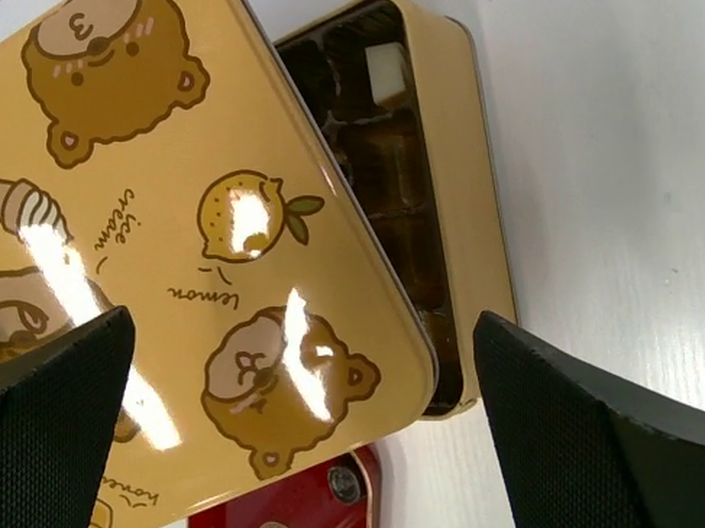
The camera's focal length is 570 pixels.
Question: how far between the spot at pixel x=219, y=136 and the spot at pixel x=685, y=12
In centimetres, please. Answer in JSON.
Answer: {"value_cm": 17.9}

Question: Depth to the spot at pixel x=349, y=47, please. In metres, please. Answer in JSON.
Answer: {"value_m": 0.257}

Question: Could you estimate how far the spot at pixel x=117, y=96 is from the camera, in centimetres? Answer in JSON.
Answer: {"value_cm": 18.4}

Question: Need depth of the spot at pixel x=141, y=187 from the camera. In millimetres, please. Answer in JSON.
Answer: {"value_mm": 188}

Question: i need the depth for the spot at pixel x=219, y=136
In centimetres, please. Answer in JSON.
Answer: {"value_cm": 18.2}

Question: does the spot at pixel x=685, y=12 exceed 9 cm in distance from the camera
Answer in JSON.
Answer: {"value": true}

